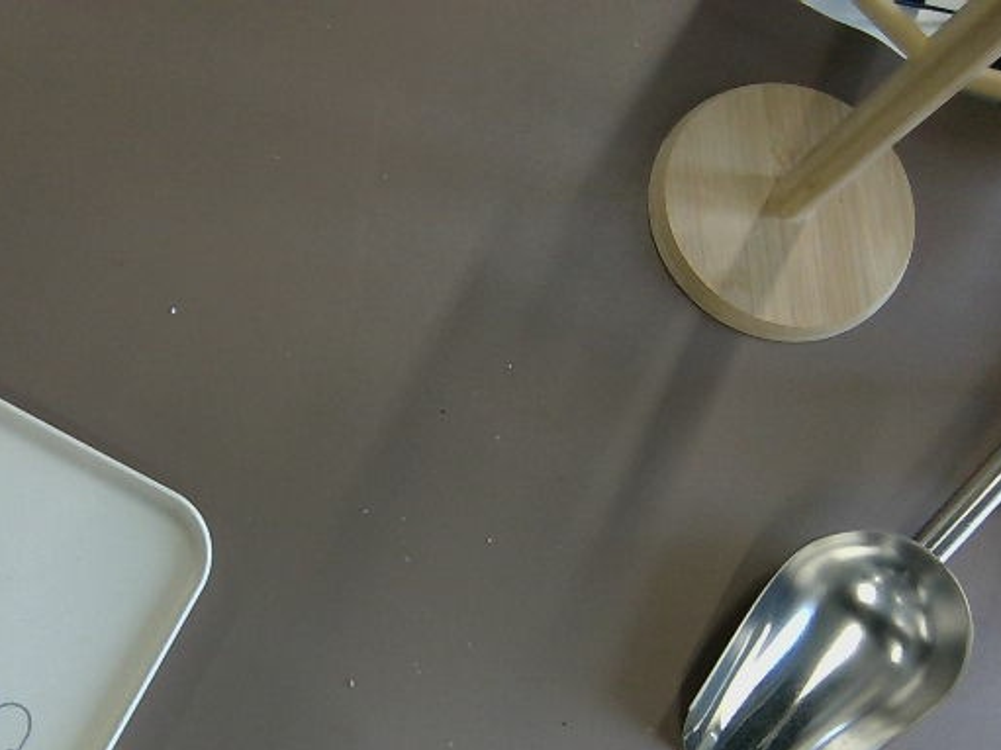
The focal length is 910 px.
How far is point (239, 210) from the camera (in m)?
0.48
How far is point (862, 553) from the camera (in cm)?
43.6
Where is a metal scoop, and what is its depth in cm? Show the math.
Pixel: (853, 641)
Edges: (812, 543), (935, 703)
Apparent size = √((935 − 812)² + (703 − 543)²) = 202 px
True size ≈ 9.3 cm
Distance from the camera = focal length × true size ÷ apparent size = 910 × 9.3 ÷ 202 = 41.9 cm
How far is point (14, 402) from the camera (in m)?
0.45
